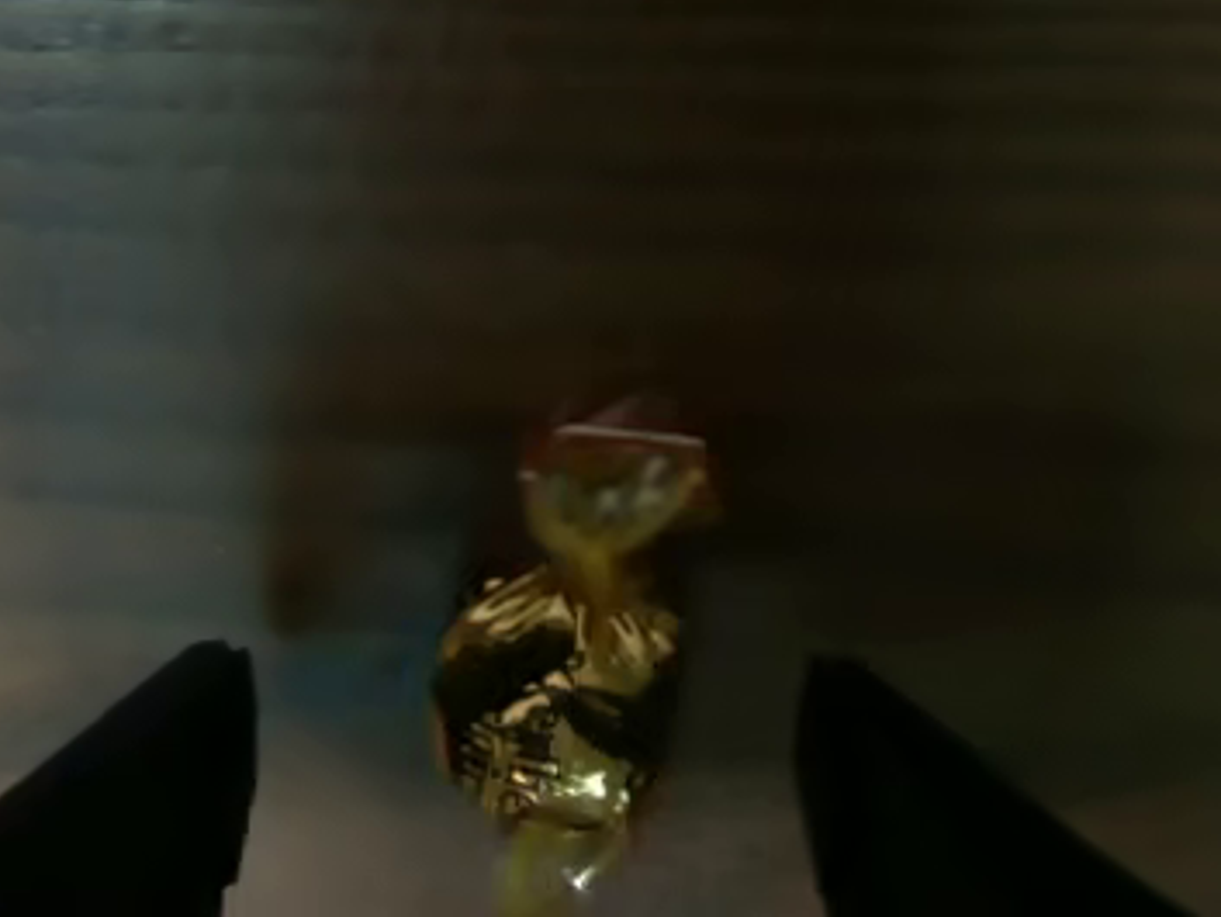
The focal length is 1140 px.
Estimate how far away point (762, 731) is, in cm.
10.6
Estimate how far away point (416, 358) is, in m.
0.093
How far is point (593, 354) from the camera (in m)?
0.093
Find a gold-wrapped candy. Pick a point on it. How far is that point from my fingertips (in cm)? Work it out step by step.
Where the fingertips would meet: pixel (544, 653), depth ≈ 9.9 cm
Gold-wrapped candy: pixel (558, 652), depth ≈ 8.8 cm
Forward = object depth - fingertip depth = 8.8 - 9.9 = -1.1 cm
Right of the fingertips ≈ 0.1 cm
Down from the fingertips ≈ -0.3 cm
Straight-line distance = sqrt(forward^2 + right^2 + down^2) = sqrt((-1.1)^2 + 0.1^2 + (-0.3)^2) = 1.1 cm
